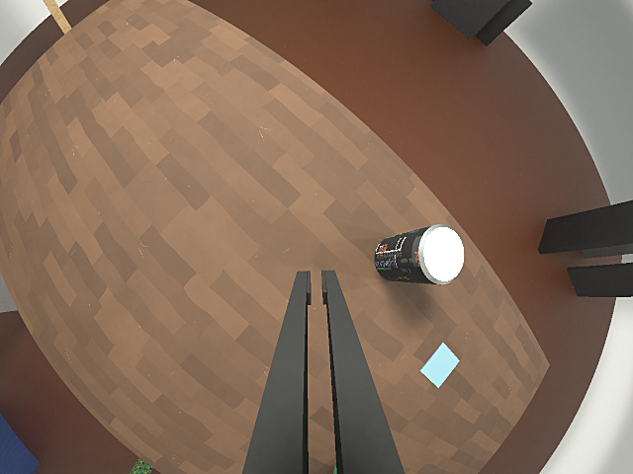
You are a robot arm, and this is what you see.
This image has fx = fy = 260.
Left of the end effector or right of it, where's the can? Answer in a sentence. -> The can is positioned to the gripper's right.
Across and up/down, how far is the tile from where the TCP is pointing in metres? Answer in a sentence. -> Aiming the tool tip at the tile without moving forward requires 0.213 m right and 0.288 m down.
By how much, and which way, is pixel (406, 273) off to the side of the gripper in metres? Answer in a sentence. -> For the fingers to line up with pixel (406, 273), the hand should shift 0.106 m right.
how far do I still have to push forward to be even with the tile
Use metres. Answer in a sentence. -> In the pointing direction, the distance still to close between the jaws and the tile is 0.115 m.
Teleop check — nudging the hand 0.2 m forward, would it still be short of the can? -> Nope.
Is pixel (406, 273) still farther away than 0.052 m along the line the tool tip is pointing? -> Yep.
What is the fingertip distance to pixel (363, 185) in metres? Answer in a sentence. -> Pixel (363, 185) sits 0.277 m from the gripper's fingertips.
